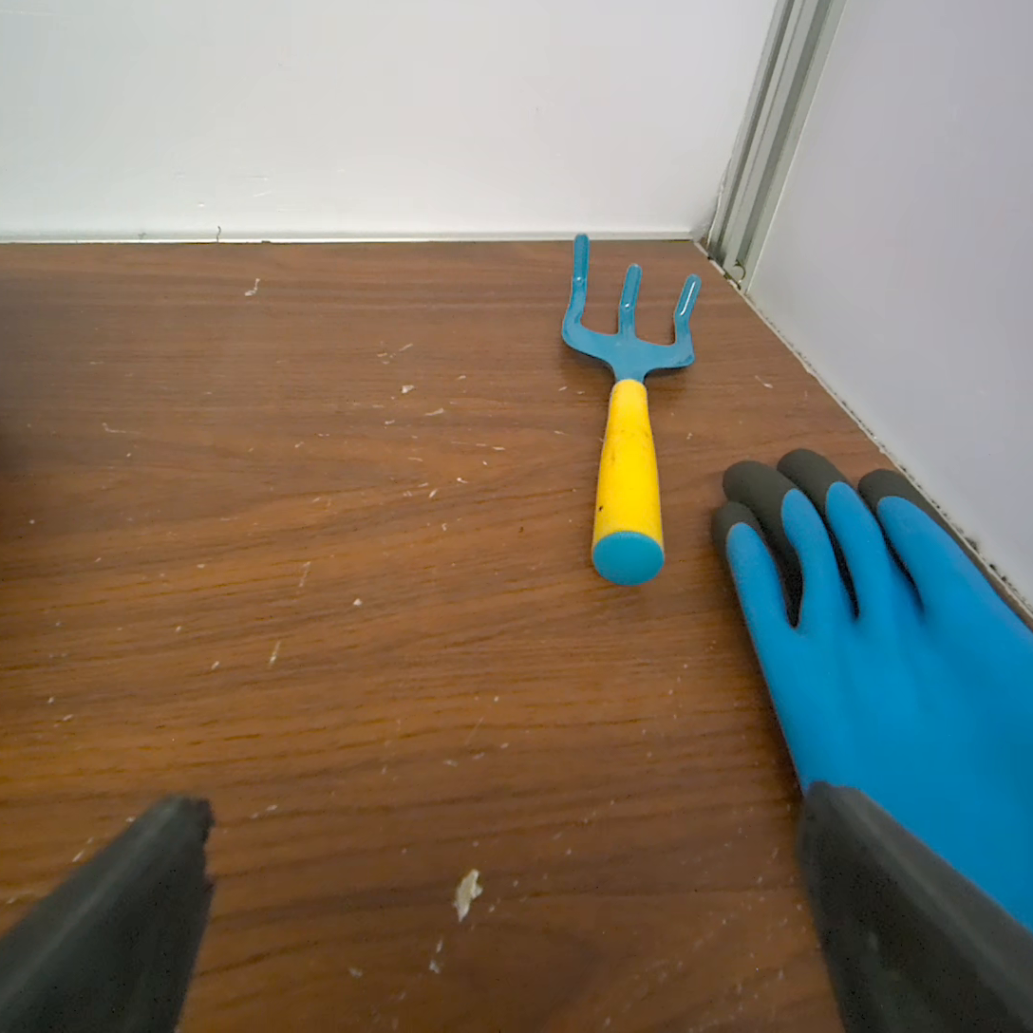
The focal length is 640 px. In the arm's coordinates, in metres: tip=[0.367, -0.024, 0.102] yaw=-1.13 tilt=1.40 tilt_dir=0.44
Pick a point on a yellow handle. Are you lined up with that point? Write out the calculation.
Yellow handle: pixel (626, 524)
Where the gripper would land if it went straight down: (484, 1029)
Error right in the picture ~ 0.049 m
Error up in the picture ~ 0.130 m
Picture right, in the arm's axes = (cos(yaw), sin(yaw)) = (cos(-1.13), sin(-1.13)) = (0.427, -0.904)
Picture up, in the arm's axes = (-sin(yaw), cos(yaw)) = (0.904, 0.427)
Move = error right * picture right + error up * picture up = 0.049 * (0.427, -0.904) + 0.130 * (0.904, 0.427) = (0.138, 0.011) m
Target = tip + move = (0.367, -0.024) + (0.138, 0.011) = (0.505, -0.013) m
Length of the move = sqrt(0.138**2 + 0.011**2) = 0.138 m
Lined up (within 0.02 m)? 0.138 >= 0.02, so no
